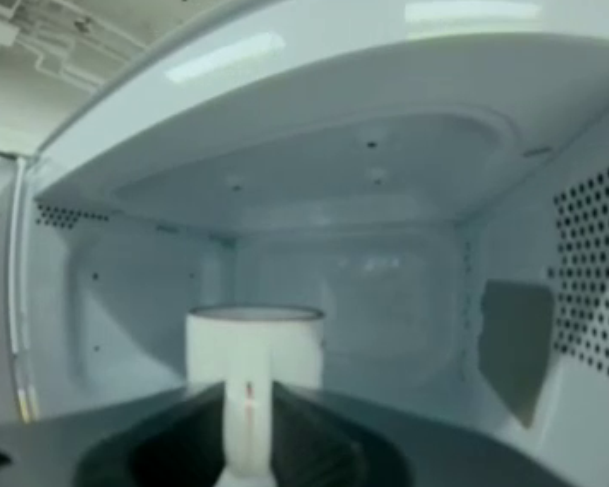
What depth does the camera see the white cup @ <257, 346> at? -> 10.2cm
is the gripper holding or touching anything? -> yes, it seems to have the white mug by its handle.
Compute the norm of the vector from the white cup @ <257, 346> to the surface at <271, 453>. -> 5.1cm
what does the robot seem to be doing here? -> moving a mug in or out of a microwave
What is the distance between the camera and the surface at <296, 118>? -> 7.6cm
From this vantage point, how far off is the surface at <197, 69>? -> 6.6cm
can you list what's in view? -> a white mug with a dark rim, dark gripper fingers, and the inside of a microwave with perforated vents.
